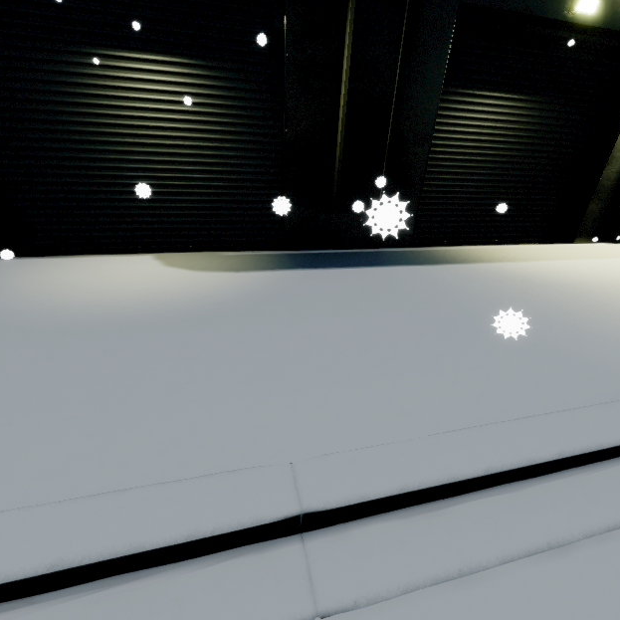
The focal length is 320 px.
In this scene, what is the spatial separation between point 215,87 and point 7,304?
15.3ft

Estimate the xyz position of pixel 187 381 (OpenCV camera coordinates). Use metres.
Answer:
(-1.10, 0.64, 2.86)

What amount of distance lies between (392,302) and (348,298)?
63cm

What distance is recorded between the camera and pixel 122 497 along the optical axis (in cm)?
188

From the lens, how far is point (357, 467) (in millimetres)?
2139

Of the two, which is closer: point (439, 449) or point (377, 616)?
point (377, 616)

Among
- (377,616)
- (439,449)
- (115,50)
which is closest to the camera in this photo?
(377,616)

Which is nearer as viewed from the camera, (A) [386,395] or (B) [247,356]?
(A) [386,395]

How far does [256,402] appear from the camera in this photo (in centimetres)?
267

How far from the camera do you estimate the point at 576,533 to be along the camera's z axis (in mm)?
2036

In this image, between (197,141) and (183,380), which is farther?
(197,141)

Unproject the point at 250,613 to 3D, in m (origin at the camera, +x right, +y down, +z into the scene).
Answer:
(-0.30, 1.53, 1.60)

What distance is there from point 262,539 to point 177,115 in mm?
6420

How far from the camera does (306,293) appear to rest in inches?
187

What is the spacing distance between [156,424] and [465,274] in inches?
219

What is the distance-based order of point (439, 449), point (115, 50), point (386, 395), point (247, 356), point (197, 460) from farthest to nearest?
point (115, 50)
point (247, 356)
point (386, 395)
point (439, 449)
point (197, 460)

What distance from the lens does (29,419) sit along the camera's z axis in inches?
94.6

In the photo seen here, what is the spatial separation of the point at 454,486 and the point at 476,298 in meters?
3.43

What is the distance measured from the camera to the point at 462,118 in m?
6.86

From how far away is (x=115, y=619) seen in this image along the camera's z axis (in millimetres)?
1568

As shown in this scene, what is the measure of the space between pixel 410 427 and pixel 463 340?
5.51 ft

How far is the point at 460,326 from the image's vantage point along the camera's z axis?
4.02m

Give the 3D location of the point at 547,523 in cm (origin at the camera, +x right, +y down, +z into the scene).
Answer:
(155, 139, 208)
